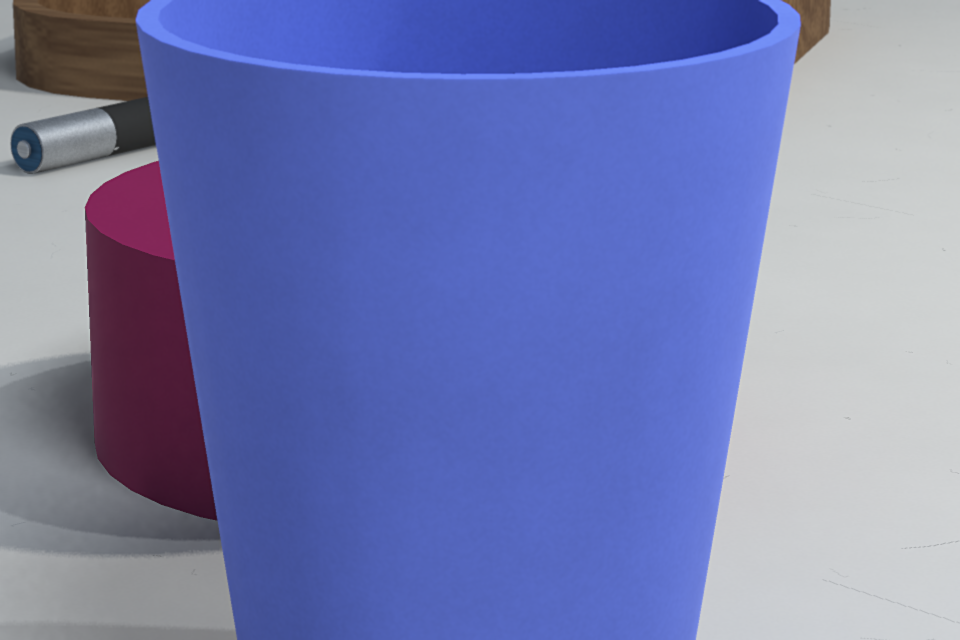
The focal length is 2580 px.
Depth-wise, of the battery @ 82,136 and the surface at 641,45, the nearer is the surface at 641,45.
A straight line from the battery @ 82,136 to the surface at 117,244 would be 261 millimeters long.
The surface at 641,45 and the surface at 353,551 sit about 96 millimeters from each other.
